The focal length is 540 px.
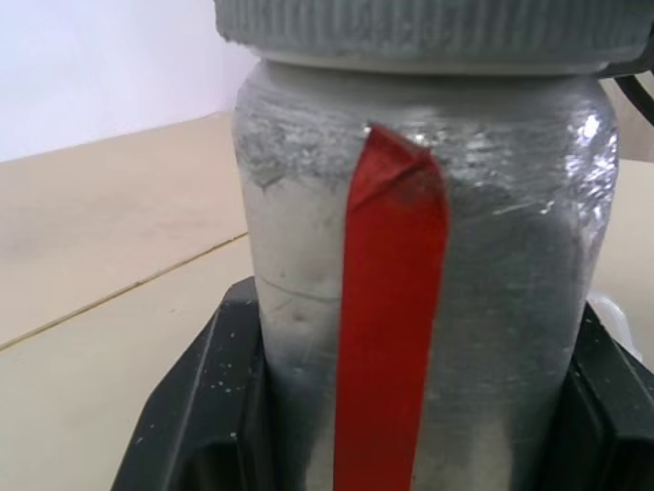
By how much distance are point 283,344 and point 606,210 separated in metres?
0.04

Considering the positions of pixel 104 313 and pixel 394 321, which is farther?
pixel 104 313

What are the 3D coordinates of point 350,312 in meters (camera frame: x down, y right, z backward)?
(0.007, 0.003, -0.058)

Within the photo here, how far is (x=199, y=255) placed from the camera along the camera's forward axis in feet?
1.28

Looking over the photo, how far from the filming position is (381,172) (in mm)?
56

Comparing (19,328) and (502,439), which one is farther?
(19,328)

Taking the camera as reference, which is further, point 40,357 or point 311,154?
point 40,357

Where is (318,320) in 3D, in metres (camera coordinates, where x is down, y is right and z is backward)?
(0.008, -0.001, -0.061)

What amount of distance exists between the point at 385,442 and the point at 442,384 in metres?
0.01

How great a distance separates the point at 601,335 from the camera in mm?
71

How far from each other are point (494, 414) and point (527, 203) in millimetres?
25

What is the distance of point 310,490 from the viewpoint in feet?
0.24

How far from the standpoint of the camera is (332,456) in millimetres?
67

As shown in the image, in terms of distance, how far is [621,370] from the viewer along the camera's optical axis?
0.07m

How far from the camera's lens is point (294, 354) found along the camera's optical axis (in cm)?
6.4

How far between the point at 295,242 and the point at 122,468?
31 mm

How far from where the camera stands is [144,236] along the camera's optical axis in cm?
41.8
